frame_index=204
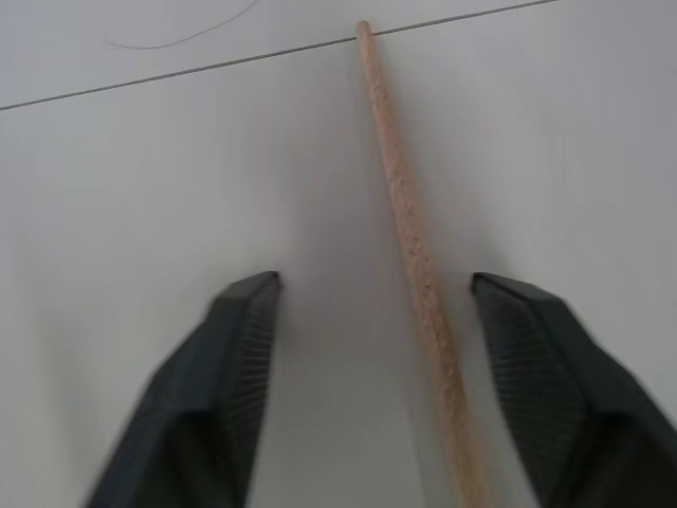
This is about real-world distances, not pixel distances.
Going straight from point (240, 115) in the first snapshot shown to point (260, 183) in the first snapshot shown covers 0.024 metres.
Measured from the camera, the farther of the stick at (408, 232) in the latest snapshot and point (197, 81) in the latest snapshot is point (197, 81) in the latest snapshot.
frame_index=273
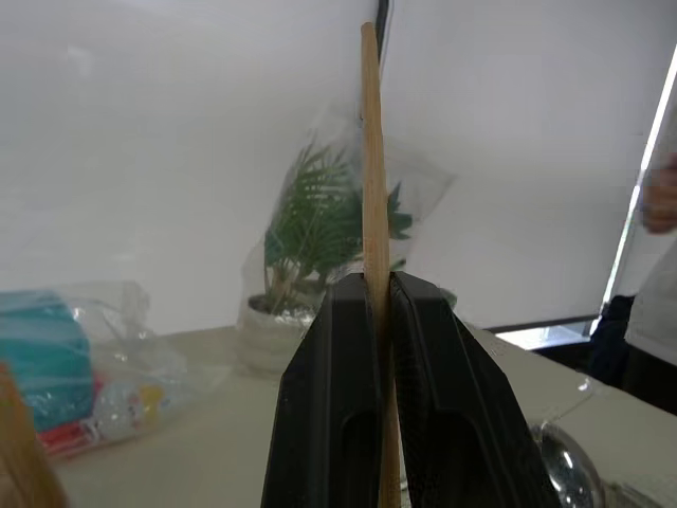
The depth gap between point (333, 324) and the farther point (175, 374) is 0.336 metres.
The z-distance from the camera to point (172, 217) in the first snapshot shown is 0.111 metres.
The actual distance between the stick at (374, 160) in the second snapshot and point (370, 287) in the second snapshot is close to 0.032 metres.
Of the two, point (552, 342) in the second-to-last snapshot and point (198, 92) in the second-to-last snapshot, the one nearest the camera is point (552, 342) in the second-to-last snapshot.
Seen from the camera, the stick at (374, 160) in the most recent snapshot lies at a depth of 0.102 metres.
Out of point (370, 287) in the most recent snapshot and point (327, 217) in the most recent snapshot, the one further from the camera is point (327, 217) in the most recent snapshot.
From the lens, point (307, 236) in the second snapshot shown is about 0.506 metres away.
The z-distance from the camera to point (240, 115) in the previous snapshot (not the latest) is 0.122 metres.
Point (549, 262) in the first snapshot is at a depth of 0.106 metres.
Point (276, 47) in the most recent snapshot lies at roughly 0.804 metres from the camera.
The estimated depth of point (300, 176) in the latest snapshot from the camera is 0.481 metres.
